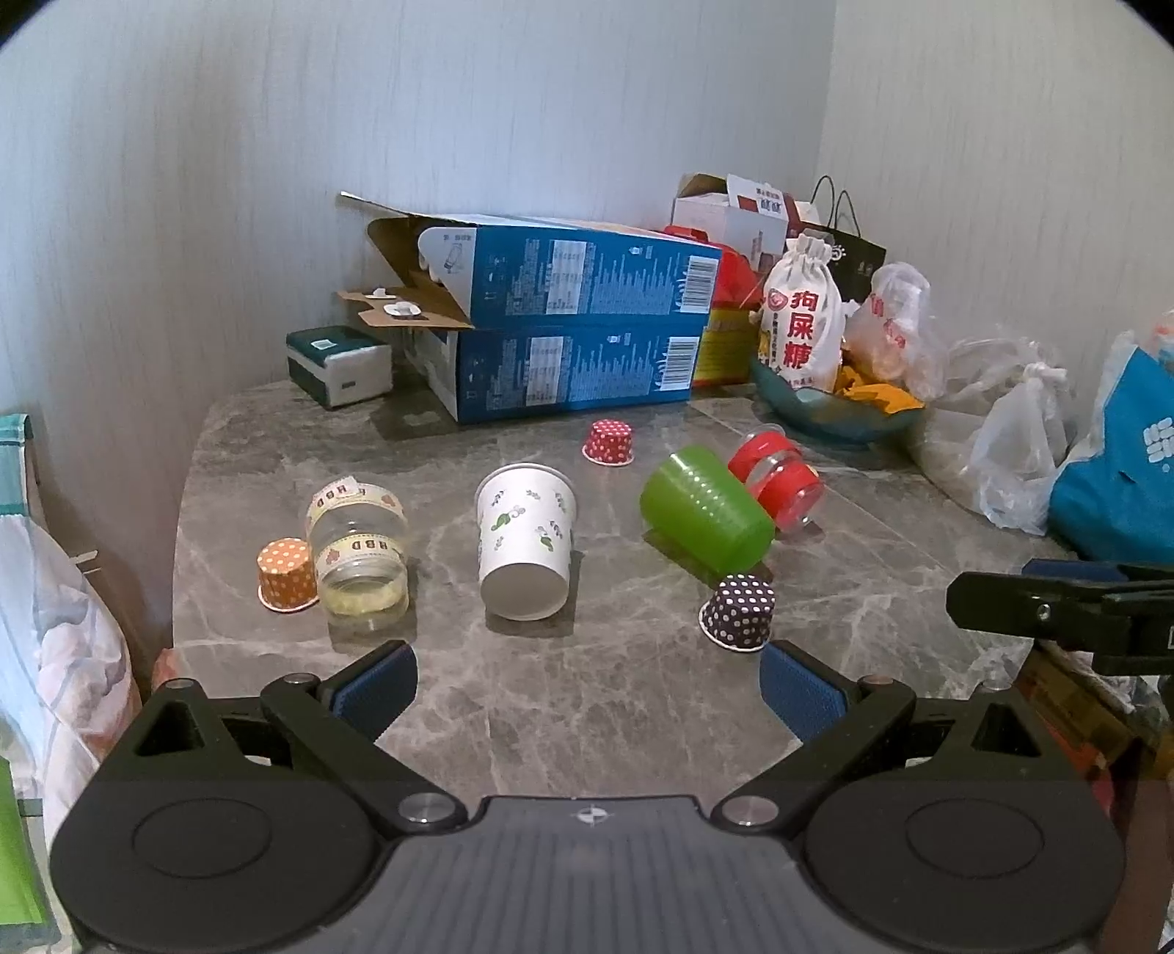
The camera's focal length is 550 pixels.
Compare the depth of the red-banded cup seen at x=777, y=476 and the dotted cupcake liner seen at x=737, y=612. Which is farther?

The red-banded cup is further away.

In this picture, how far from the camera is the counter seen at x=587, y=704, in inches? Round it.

That's 11 inches.

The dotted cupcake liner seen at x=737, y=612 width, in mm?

About 45 millimetres.

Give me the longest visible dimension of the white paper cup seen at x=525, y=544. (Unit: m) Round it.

close to 0.10 metres

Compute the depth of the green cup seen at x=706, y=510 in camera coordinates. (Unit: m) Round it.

The camera is 0.36 metres from the green cup seen at x=706, y=510.

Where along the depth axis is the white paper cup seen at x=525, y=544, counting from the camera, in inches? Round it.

About 12 inches.

